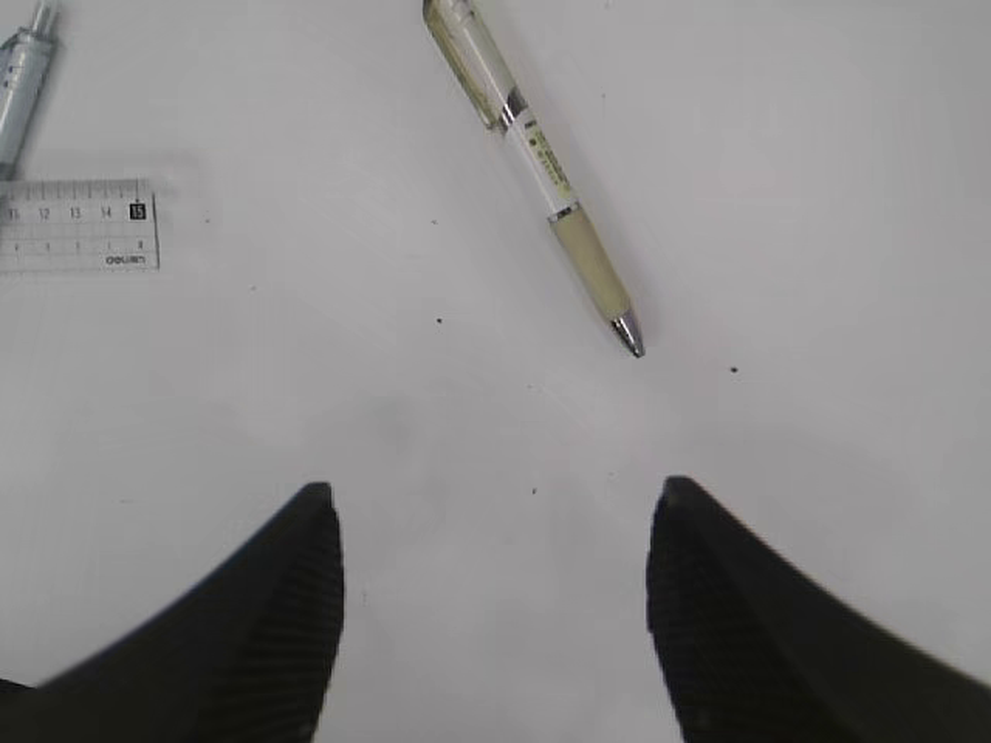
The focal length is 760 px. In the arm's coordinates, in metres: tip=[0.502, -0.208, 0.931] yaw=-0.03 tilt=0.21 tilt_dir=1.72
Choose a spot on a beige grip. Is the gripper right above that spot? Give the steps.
Beige grip: pixel (576, 231)
Spot straight below the gripper: (499, 326)
Offset right in the picture ≈ 0.025 m
Offset up in the picture ≈ 0.033 m
Picture right, in the arm's axes = (cos(yaw), sin(yaw)) = (cos(-0.03), sin(-0.03)) = (1.000, -0.030)
Picture up, in the arm's axes = (-sin(yaw), cos(yaw)) = (0.030, 1.000)
Move = offset right * picture right + offset up * picture up = 0.025 * (1.000, -0.030) + 0.033 * (0.030, 1.000) = (0.026, 0.032) m
Goal = tip + move = (0.502, -0.208) + (0.026, 0.032) = (0.528, -0.176) m
Distance to move = sqrt(0.026^2 + 0.032^2) = 0.041 m
Lined up (within 0.02 m)? 0.041 >= 0.02, so no
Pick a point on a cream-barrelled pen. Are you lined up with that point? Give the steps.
Cream-barrelled pen: pixel (462, 37)
Spot straight below the gripper: (499, 326)
Offset right in the picture ≈ -0.012 m
Offset up in the picture ≈ 0.091 m
Picture right, in the arm's axes = (cos(yaw), sin(yaw)) = (cos(-0.03), sin(-0.03)) = (1.000, -0.030)
Picture up, in the arm's axes = (-sin(yaw), cos(yaw)) = (0.030, 1.000)
Move = offset right * picture right + offset up * picture up = -0.012 * (1.000, -0.030) + 0.091 * (0.030, 1.000) = (-0.009, 0.091) m
Goal = tip + move = (0.502, -0.208) + (-0.009, 0.091) = (0.493, -0.117) m
Distance to move = sqrt((-0.009)^2 + 0.091^2) = 0.091 m
Lined up (within 0.02 m)? 0.091 >= 0.02, so no
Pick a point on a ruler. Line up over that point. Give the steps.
Ruler: pixel (59, 225)
Spot straight below the gripper: (499, 326)
Offset right in the picture ≈ -0.140 m
Offset up in the picture ≈ 0.034 m
Picture right, in the arm's axes = (cos(yaw), sin(yaw)) = (cos(-0.03), sin(-0.03)) = (1.000, -0.030)
Picture up, in the arm's axes = (-sin(yaw), cos(yaw)) = (0.030, 1.000)
Move = offset right * picture right + offset up * picture up = -0.140 * (1.000, -0.030) + 0.034 * (0.030, 1.000) = (-0.139, 0.038) m
Goal = tip + move = (0.502, -0.208) + (-0.139, 0.038) = (0.363, -0.170) m
Distance to move = sqrt((-0.139)^2 + 0.038^2) = 0.144 m
Lined up to begin with (within 0.02 m)? 0.144 >= 0.02, so no
